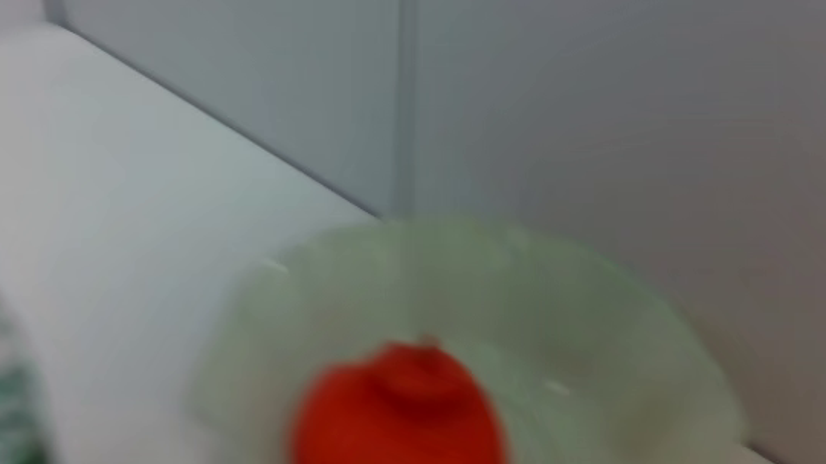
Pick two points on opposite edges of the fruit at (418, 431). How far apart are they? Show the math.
True size ≈ 8.4 cm
Edges: (292, 431), (503, 431)
Apparent size = 503 - 292 = 211 px
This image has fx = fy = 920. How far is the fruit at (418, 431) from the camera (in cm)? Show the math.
Depth = focal length × true size / apparent size = 920 × 8.4 / 211 = 36.6 cm
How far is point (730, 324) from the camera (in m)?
0.41
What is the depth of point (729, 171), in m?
0.39
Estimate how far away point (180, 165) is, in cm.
61.2
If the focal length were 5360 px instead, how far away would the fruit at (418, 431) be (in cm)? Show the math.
Depth = focal length × true size / apparent size = 5360 × 8.4 / 211 = 213.4 cm
